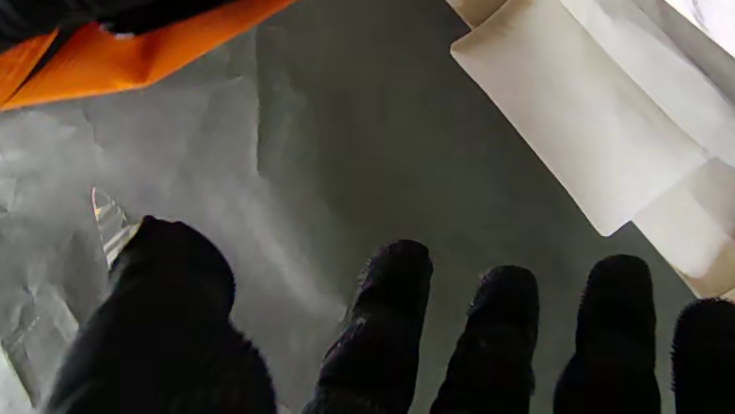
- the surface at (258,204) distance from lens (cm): 74
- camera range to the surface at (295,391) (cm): 69
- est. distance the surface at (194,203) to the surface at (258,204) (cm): 10
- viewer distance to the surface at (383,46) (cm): 72
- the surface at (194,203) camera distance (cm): 79
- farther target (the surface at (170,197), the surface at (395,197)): surface at (170,197)
